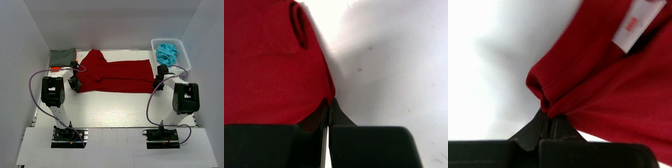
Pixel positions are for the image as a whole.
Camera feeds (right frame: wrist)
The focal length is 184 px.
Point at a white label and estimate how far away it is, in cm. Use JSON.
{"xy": [638, 22], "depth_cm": 9.6}
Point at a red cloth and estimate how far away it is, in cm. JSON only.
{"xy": [628, 92], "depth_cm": 12.1}
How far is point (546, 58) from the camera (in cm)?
11.8
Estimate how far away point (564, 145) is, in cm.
3.4
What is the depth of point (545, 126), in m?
0.097
